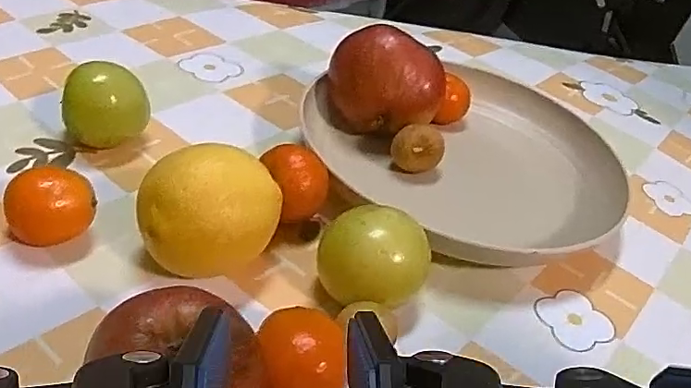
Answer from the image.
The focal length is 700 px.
Q1. With x increasing toward the image's left edge, which of the brown fruit at pixel (388, 83) or the small orange at pixel (48, 203) has the larger x? Return JSON.
A1. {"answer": "the small orange"}

Q2. Suppose something hits the brown fruit at pixel (388, 83) on the side opposite the small orange at pixel (48, 203). Does the brown fruit at pixel (388, 83) move right or left in the image? Return JSON.
A2. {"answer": "left"}

